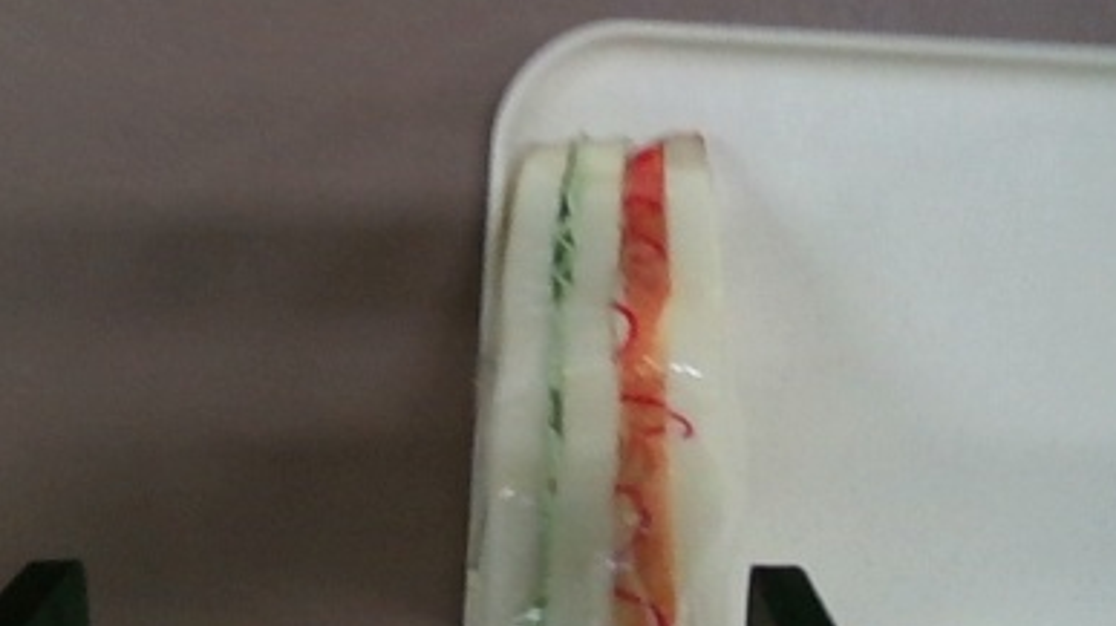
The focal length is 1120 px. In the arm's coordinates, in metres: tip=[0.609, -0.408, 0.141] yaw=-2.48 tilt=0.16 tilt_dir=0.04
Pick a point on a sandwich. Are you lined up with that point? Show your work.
Sandwich: pixel (609, 460)
Going straight down, the gripper lands at: (493, 446)
Offset right in the image ≈ 0.024 m
Offset up in the image ≈ -0.002 m
Image right, in the arm's axes = (cos(yaw), sin(yaw)) = (cos(-2.48), sin(-2.48)) = (-0.789, -0.614)
Image up, in the arm's axes = (-sin(yaw), cos(yaw)) = (0.614, -0.789)
Move = offset right * image right + offset up * image up = 0.024 * (-0.789, -0.614) + (-0.002) * (0.614, -0.789) = (-0.020, -0.013) m
New position = tip + move = (0.609, -0.408) + (-0.020, -0.013) = (0.589, -0.421) m
Distance to move = sqrt((-0.020)^2 + (-0.013)^2) = 0.024 m
Lined up (within 0.02 m)? 0.024 >= 0.02, so no
